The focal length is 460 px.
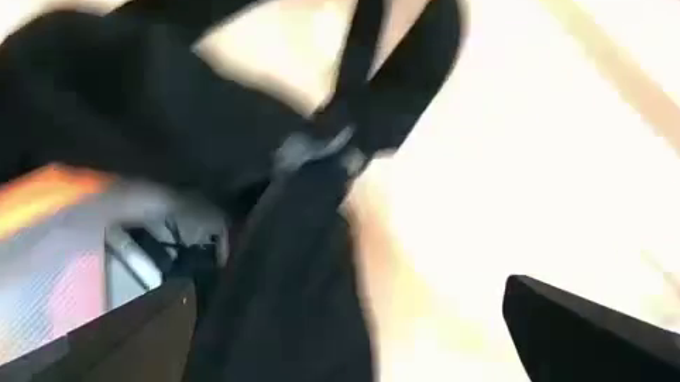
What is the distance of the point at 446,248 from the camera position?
35.1 cm

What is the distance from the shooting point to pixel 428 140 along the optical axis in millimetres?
348

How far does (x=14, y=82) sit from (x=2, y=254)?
125 mm

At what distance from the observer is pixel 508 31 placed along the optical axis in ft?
1.136

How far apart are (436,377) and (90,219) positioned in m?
0.282

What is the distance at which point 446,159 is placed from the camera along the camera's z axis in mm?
349

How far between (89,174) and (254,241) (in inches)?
6.09

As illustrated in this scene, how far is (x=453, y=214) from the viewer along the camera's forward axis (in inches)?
13.77

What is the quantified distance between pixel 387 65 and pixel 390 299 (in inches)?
6.80

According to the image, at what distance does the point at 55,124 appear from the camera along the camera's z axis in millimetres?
259

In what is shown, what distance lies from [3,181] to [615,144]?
17.25 inches

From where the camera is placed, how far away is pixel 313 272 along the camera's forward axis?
0.244m

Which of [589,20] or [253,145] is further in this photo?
[589,20]

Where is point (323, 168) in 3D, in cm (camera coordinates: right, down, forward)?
(-1.0, -1.2, 25.9)

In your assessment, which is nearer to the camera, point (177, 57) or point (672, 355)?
point (672, 355)

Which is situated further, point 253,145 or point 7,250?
point 7,250

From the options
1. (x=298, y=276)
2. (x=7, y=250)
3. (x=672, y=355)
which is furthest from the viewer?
(x=7, y=250)

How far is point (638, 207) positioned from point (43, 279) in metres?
0.431

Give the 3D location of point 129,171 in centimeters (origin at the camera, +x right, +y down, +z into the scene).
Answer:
(-12.2, -1.1, 25.6)

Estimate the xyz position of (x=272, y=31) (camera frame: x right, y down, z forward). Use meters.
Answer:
(-0.051, -0.119, 0.345)

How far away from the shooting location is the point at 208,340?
205 mm

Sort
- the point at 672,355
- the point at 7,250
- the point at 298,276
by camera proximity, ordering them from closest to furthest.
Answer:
the point at 672,355 → the point at 298,276 → the point at 7,250

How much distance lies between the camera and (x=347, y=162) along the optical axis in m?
0.291
